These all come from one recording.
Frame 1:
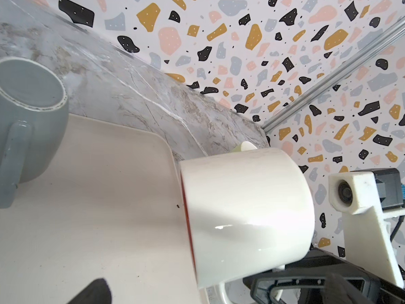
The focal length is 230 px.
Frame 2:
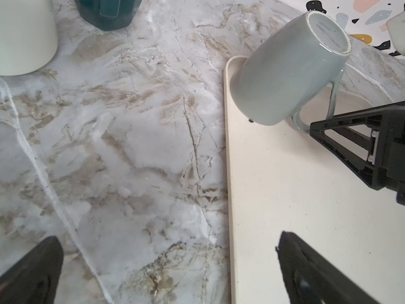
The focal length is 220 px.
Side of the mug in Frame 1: left.
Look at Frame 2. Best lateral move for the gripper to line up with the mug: right.
